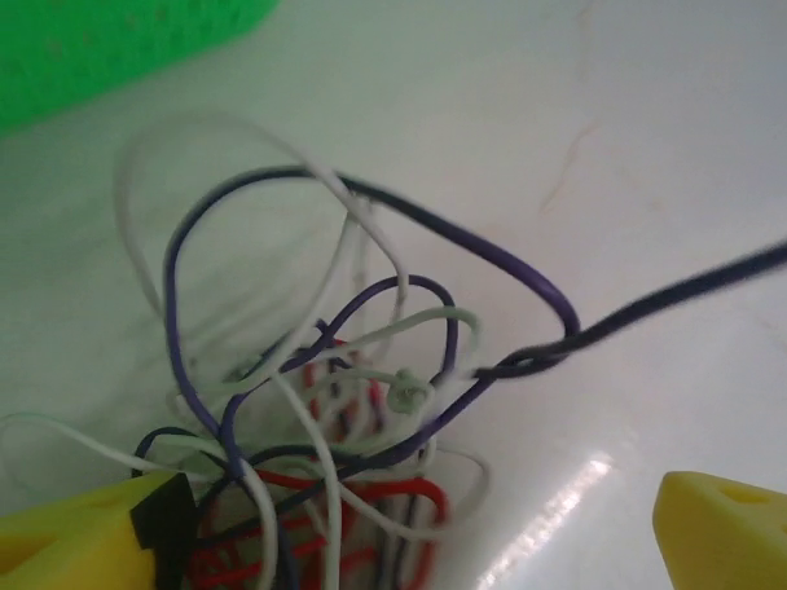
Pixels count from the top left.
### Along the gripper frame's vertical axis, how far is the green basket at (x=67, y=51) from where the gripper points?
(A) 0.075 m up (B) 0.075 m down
(A) 0.075 m up

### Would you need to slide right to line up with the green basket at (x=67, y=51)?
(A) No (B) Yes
(A) No

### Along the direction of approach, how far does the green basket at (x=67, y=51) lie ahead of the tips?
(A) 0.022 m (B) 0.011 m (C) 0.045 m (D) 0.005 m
(C) 0.045 m

